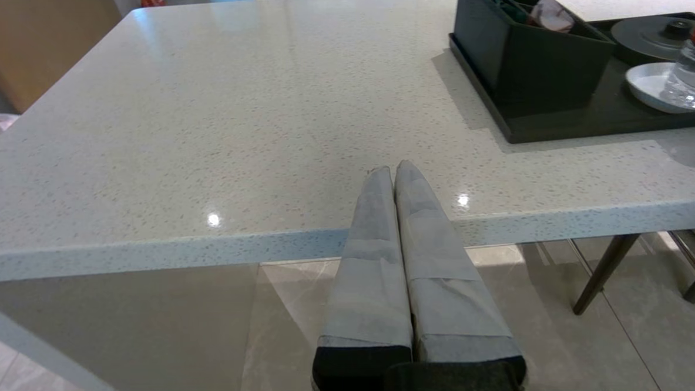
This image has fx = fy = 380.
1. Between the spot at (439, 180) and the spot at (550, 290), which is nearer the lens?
spot at (439, 180)
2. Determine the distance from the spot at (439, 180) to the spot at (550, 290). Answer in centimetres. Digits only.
105.8
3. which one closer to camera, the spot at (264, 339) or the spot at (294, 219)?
spot at (294, 219)
